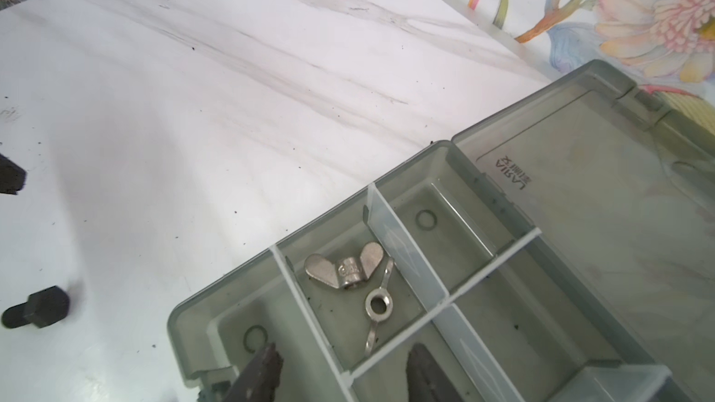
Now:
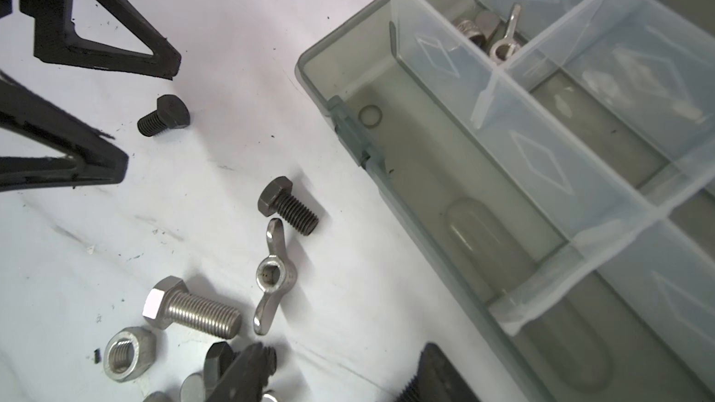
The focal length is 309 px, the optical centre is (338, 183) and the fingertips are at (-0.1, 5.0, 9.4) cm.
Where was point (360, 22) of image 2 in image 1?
[241, 274]
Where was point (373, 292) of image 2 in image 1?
out of view
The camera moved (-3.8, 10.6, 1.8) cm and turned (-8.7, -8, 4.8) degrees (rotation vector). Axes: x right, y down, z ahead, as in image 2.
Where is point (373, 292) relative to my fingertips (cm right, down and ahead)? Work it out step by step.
Match in image 1: out of view, so can't triangulate
Estimated depth ≈ 16.9 cm
Right of the camera ≈ 1.9 cm
Down from the camera ≈ 5.6 cm
Offset = (right, down, depth) − fingertips = (1.9, 5.6, 16.9) − (-0.1, 5.0, 9.4) = (2.0, 0.6, 7.5) cm
Between the fingers? no
